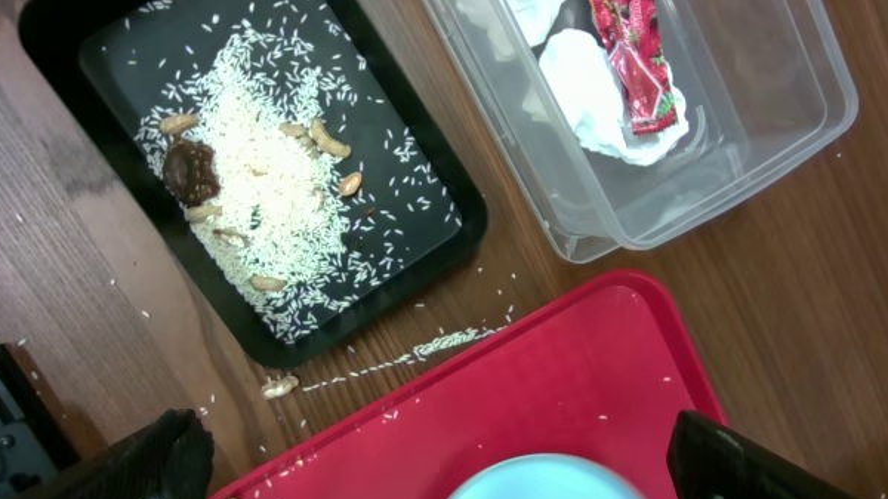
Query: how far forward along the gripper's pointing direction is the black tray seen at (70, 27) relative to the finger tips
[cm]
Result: ~27.1 cm.
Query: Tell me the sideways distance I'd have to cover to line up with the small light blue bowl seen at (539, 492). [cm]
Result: Right 7.7 cm.
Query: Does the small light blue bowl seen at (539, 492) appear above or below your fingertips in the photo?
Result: Below.
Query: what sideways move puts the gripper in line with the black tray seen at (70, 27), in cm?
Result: Left 23.8 cm.
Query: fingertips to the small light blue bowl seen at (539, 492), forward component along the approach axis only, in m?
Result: ~0.184 m.
